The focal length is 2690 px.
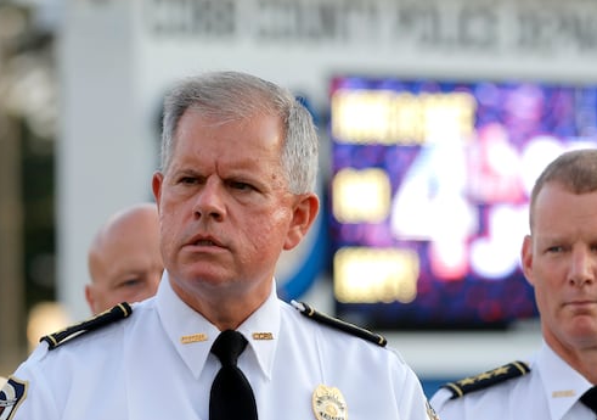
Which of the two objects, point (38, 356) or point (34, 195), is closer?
point (38, 356)

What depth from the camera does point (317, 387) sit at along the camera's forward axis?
526 cm

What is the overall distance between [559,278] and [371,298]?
1377cm

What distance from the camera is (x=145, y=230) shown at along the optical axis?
7799mm

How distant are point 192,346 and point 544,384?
175cm

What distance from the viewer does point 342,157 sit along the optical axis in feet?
65.8

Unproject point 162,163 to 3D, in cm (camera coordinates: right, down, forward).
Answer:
(-27, -9, 530)

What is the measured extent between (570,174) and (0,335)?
48.9 meters

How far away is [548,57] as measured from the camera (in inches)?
853

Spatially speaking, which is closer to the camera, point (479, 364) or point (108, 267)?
point (108, 267)

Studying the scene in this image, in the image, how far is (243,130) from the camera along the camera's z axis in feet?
16.8

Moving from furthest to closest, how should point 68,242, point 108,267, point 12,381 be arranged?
point 68,242
point 108,267
point 12,381

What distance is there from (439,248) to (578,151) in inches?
533

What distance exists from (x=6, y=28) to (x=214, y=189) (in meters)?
59.4

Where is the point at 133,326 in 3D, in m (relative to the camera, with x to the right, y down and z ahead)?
(-0.33, 0.23, 5.32)

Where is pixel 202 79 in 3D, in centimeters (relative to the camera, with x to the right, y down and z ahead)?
(-19, -25, 524)

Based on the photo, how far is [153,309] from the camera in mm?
5396

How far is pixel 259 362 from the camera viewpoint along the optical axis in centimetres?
522

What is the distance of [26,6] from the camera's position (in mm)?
63738

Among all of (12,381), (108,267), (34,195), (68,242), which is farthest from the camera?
(34,195)

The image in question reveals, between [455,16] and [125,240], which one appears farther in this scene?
[455,16]

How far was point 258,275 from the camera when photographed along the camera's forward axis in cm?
520

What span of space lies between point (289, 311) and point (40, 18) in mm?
21846
